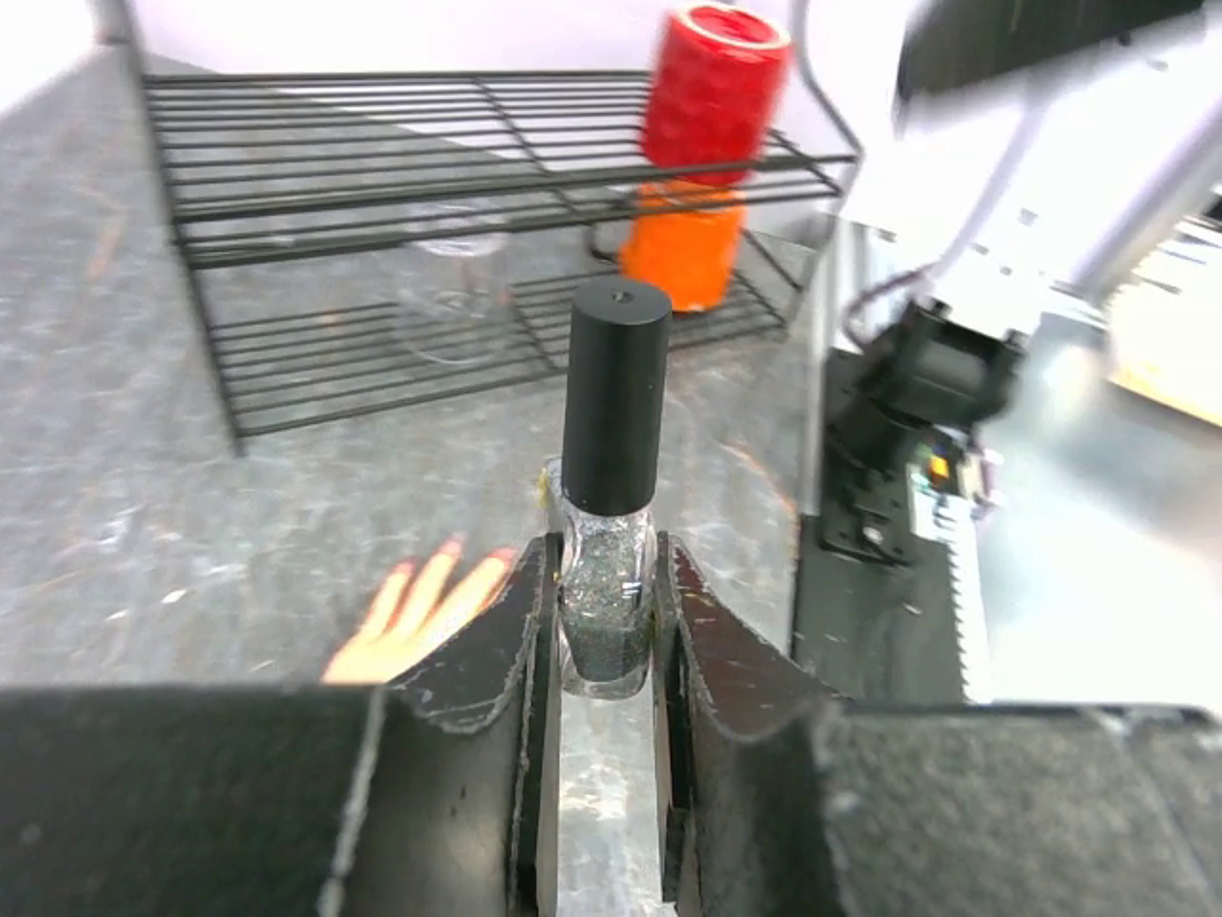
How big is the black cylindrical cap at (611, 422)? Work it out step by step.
Physical size ≈ 3.6 cm
Endpoints: (603, 515), (624, 279)
Size in the image = √((624 − 603)² + (515 − 279)²) = 237 px
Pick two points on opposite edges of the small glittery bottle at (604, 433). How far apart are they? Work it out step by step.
Physical size ≈ 6.9 cm
Endpoints: (590, 695), (613, 278)
Size in the image = √((613 − 590)² + (695 − 278)²) = 418 px
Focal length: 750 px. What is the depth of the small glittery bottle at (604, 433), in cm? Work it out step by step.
Depth = focal length × physical size ÷ size in the image = 750 × 6.9 ÷ 418 = 12.4 cm
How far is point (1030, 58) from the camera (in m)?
0.118
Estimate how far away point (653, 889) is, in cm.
37.2
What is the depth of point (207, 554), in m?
0.428
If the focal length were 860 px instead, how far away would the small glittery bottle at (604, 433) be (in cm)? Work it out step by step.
Depth = focal length × physical size ÷ size in the image = 860 × 6.9 ÷ 418 = 14.2 cm
